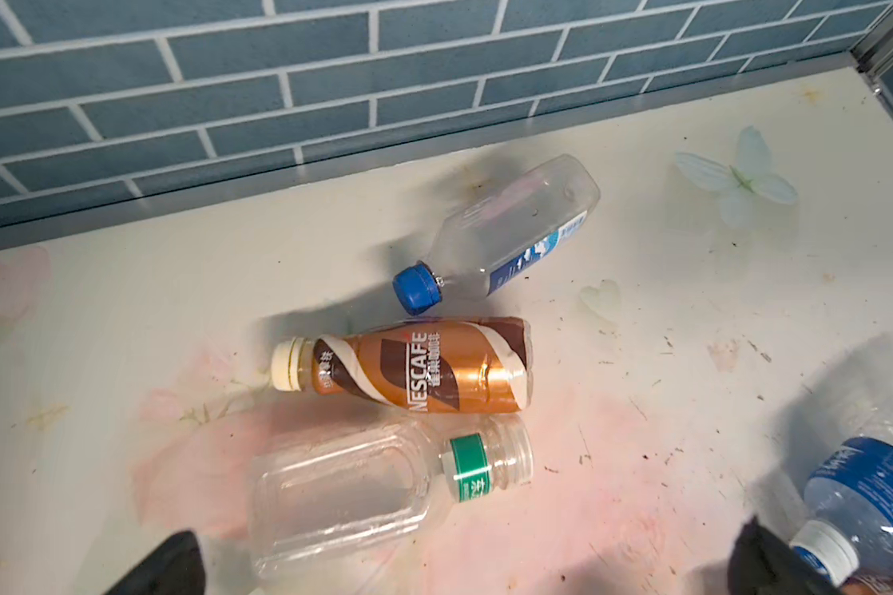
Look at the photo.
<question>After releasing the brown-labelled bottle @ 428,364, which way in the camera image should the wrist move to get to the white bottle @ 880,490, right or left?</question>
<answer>right</answer>
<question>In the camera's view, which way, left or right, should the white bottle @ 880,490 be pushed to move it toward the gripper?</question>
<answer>left</answer>
